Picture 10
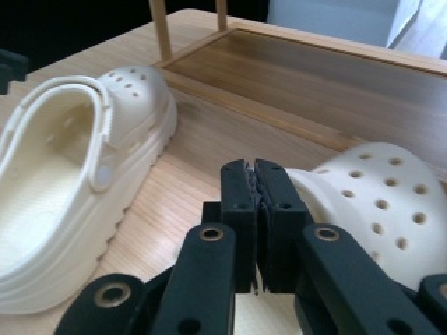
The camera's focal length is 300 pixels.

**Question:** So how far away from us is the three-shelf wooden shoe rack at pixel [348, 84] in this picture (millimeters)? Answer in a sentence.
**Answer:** The camera is 386 mm from the three-shelf wooden shoe rack at pixel [348, 84].

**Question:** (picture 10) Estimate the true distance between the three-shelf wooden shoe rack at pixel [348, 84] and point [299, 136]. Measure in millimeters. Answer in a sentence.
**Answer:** I get 123 mm.

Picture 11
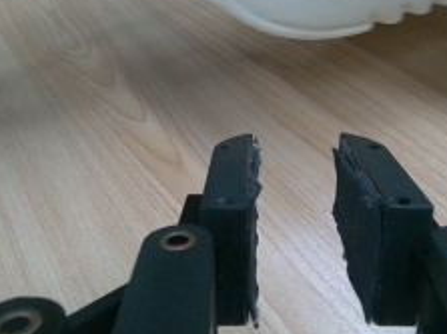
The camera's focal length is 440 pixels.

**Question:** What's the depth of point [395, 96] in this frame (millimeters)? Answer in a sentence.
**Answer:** That's 222 mm.

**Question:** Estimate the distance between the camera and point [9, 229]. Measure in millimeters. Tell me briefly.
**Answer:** Close to 210 mm.

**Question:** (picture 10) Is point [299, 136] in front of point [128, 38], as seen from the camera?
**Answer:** Yes.

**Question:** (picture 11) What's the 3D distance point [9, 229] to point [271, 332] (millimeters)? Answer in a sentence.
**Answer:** It's about 130 mm.

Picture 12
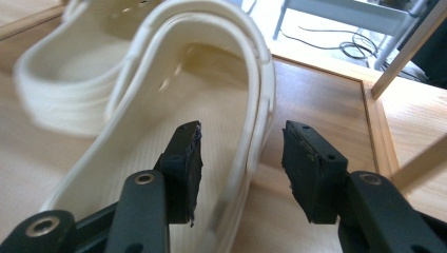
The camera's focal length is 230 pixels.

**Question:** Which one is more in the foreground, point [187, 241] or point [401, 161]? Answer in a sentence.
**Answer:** Point [187, 241] is the nearer one.

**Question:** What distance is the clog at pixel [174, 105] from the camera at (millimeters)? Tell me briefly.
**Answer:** Approximately 222 mm.

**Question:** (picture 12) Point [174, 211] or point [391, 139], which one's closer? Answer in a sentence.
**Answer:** It looks like point [174, 211] is nearer.

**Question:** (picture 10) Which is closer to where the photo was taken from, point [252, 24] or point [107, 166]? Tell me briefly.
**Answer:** Point [107, 166], by the look of it.

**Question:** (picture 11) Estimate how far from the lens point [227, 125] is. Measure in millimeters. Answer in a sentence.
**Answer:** The depth is 228 mm.

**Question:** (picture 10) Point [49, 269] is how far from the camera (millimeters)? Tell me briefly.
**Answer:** Roughly 194 mm from the viewpoint.

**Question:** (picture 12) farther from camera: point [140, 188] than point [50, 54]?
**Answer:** No.

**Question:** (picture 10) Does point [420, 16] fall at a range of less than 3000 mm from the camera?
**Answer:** Yes.

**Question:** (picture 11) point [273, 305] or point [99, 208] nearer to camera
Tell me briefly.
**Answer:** Point [273, 305], by the look of it.

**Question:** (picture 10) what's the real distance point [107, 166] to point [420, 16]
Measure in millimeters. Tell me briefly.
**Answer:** Estimated: 2595 mm.

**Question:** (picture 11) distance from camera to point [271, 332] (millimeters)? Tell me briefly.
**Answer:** Roughly 161 mm from the viewpoint.

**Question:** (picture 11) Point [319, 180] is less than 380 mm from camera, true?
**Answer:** Yes.

